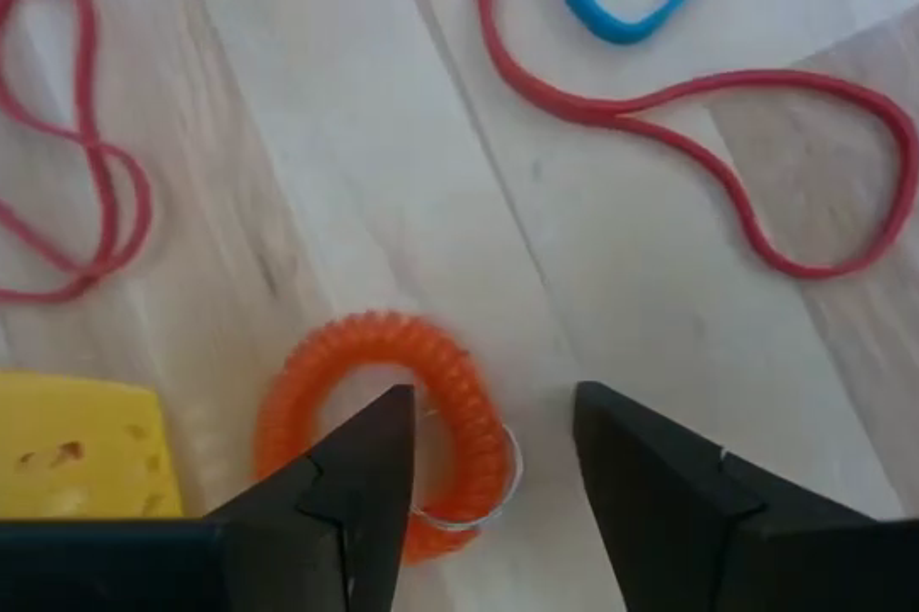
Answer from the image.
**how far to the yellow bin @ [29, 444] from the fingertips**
Measured from the fingertips, the yellow bin is 77 millimetres away.

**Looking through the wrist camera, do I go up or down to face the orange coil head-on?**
Per the wrist feed, pointing the jaws at the orange coil needs a move up.

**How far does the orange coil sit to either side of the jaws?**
The TCP must translate sideways to align with the orange coil, by 27 millimetres to the left.

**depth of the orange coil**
The orange coil lies at roughly 113 millimetres from the camera.

